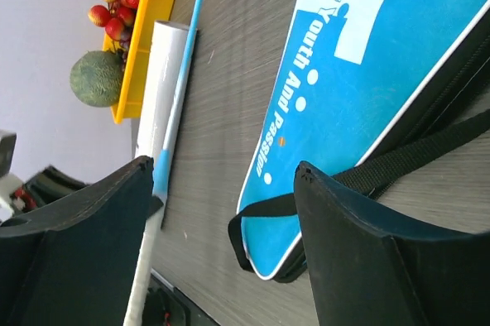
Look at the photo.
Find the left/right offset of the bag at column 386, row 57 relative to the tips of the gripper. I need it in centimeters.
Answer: 10 centimeters to the right
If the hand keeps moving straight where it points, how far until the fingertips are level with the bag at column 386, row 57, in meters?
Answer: 0.08 meters
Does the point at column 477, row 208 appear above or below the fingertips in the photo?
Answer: below
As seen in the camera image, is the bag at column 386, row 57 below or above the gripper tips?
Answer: above
